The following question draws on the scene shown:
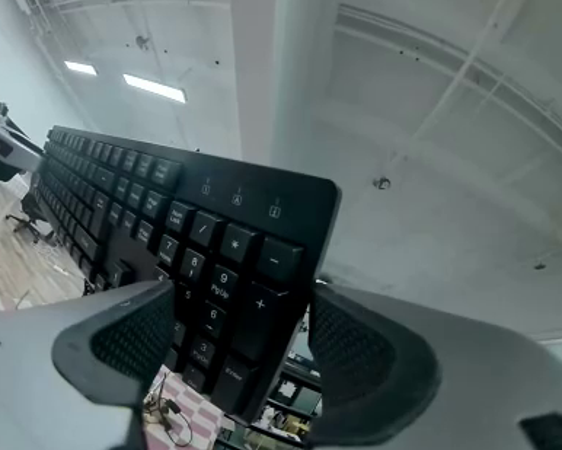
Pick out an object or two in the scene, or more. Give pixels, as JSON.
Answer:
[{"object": "keyboard", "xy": [195, 230]}]

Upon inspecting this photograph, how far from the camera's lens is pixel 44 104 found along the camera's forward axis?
117.40 inches

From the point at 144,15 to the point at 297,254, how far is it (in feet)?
12.457

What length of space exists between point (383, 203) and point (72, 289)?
4980mm

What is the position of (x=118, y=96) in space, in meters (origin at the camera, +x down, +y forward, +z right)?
(-3.131, 3.995, -4.095)

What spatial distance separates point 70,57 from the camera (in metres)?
2.631

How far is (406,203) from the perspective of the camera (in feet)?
11.453

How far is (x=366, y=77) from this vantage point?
193.9cm

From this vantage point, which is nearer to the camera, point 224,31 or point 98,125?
point 224,31

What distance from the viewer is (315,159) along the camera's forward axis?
341.7 cm

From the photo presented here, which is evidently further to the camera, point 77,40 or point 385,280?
point 385,280

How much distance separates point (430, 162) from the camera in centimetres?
259.0

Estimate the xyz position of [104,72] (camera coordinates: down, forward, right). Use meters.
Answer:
(-3.404, 3.253, -4.054)

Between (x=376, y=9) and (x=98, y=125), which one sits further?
(x=98, y=125)

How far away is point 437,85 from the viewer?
1693 millimetres

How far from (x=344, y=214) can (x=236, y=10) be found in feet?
13.644

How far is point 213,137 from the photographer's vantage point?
14.098ft

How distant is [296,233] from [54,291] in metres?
3.293
